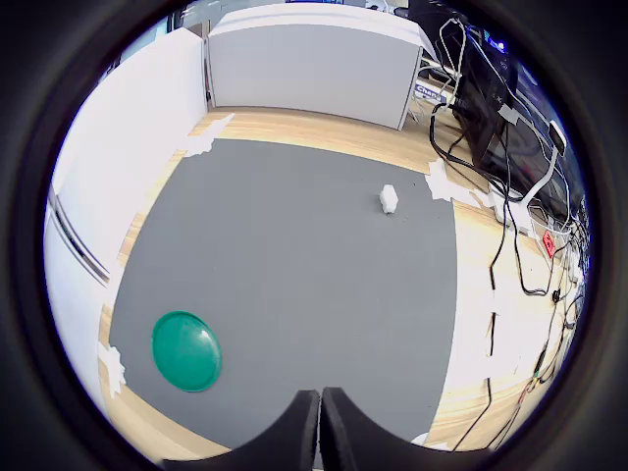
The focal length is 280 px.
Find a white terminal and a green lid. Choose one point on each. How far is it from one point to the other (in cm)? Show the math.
White terminal: at (389, 200), depth ≈ 30.6 cm
Green lid: at (184, 350), depth ≈ 22.2 cm
Offset in the image plane ≈ 26.3 cm
Depth offset = 30.6 - 22.2 = 8.4 cm
Distance = sqrt(offset in the image plane^2 + depth offset^2) = sqrt(26.3^2 + 8.4^2) = 27.6 cm
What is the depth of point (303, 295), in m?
0.26
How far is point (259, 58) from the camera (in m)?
0.32
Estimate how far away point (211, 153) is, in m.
0.36
